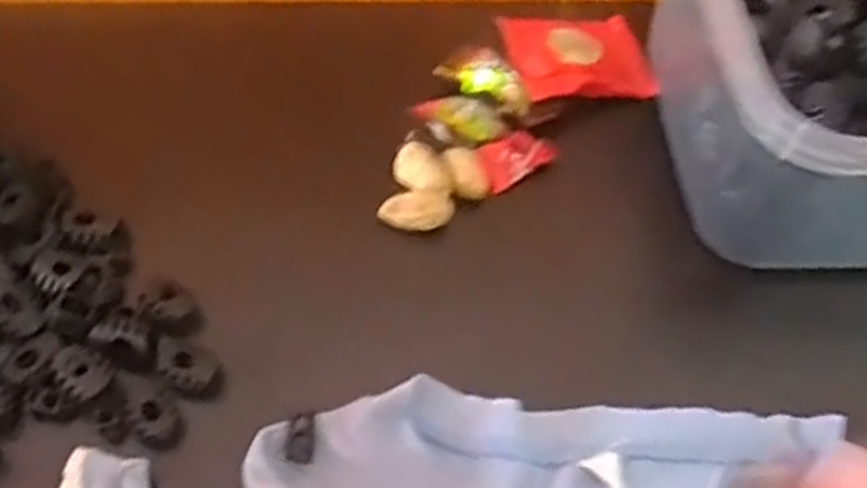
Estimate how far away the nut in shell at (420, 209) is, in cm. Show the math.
Opposite edges: (377, 211), (455, 211)
True size ≈ 3.1 cm
Size in the image = 455 − 377 = 78 px
Focal length ≈ 890 px
Depth = focal length × true size / size in the image = 890 × 3.1 / 78 = 35.4 cm
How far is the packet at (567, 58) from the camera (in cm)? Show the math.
Opposite edges: (509, 60), (645, 57)
True size ≈ 6.0 cm
Size in the image = √((645 − 509)² + (60 − 57)²) = 136 px
Depth = focal length × true size / size in the image = 890 × 6.0 / 136 = 39.3 cm
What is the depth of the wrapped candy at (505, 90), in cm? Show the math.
Opposite edges: (452, 54), (553, 119)
True size ≈ 5.1 cm
Size in the image = √((553 − 452)² + (119 − 54)²) = 120 px
Depth = focal length × true size / size in the image = 890 × 5.1 / 120 = 37.8 cm
